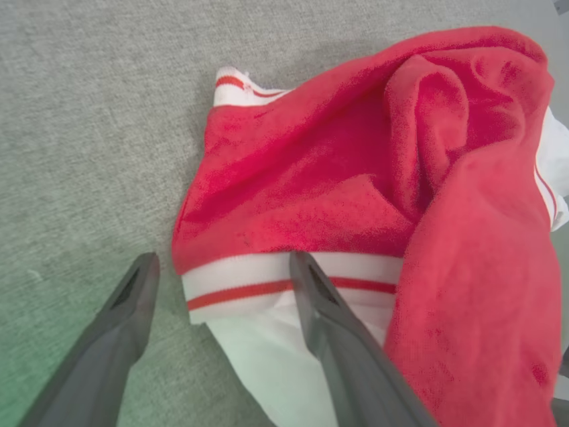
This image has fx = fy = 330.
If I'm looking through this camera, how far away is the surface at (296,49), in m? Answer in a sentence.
The surface at (296,49) is at a depth of 0.180 metres.
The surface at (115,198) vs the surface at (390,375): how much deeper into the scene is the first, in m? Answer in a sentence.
The additional distance from the camera to the surface at (115,198), beyond the surface at (390,375), is 0.047 metres.
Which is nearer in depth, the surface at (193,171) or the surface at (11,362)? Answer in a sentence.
From the camera's viewpoint, the closer of the surface at (193,171) and the surface at (11,362) is the surface at (11,362).
